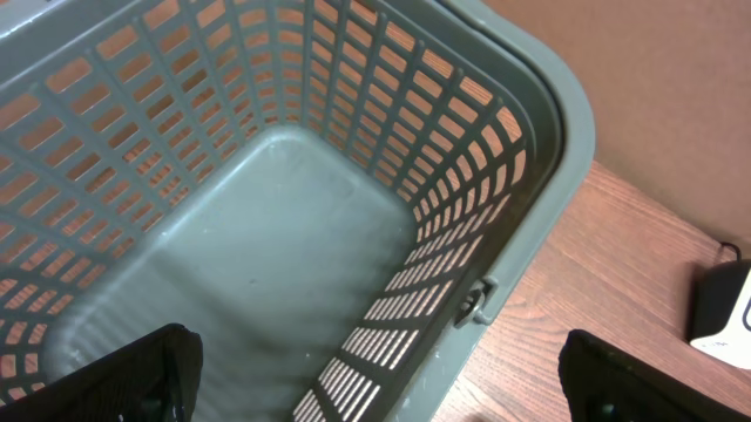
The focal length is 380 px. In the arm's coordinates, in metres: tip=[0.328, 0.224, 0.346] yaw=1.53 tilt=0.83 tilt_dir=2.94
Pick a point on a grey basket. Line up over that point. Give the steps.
Grey basket: pixel (322, 152)
Spot straight below the gripper: (319, 352)
Error right in the image ≈ -0.012 m
Error up in the image ≈ 0.236 m
Image right, in the arm's axes = (cos(yaw), sin(yaw)) = (cos(1.53), sin(1.53)) = (0.041, 0.999)
Image up, in the arm's axes = (-sin(yaw), cos(yaw)) = (-0.999, 0.041)
Move = error right × image right + error up × image up = -0.012 × (0.041, 0.999) + 0.236 × (-0.999, 0.041) = (-0.236, -0.002) m
Target = tip + move = (0.328, 0.224) + (-0.236, -0.002) = (0.092, 0.222) m
Length of the move = √((-0.236)² + (-0.002)²) = 0.236 m
Lined up before moving (within 0.02 m)? 0.236 ≥ 0.02, so no
